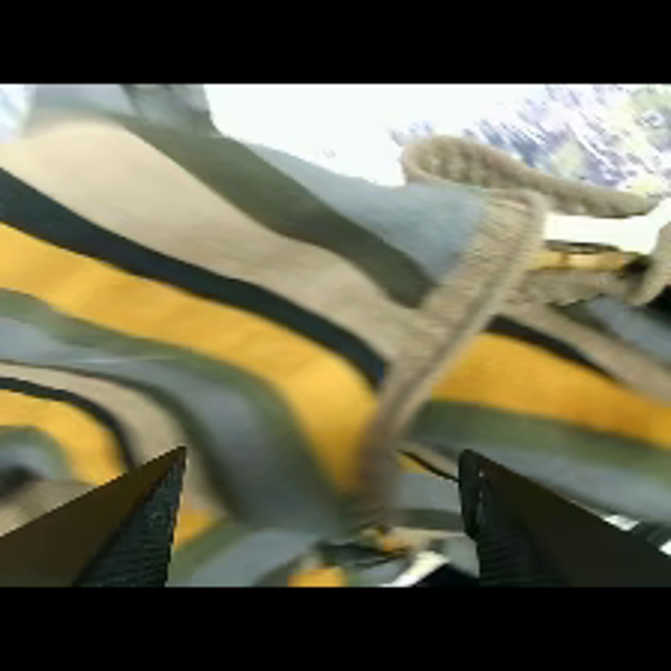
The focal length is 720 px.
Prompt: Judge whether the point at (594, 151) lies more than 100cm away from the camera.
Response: No

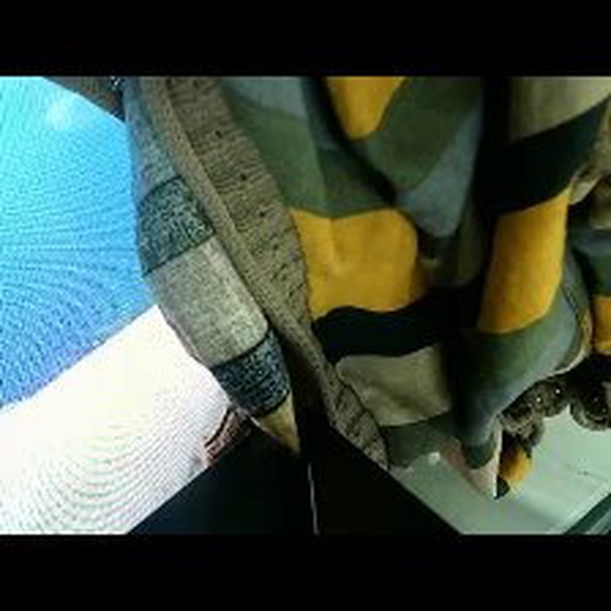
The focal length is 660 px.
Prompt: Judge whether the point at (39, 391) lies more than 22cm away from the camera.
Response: No

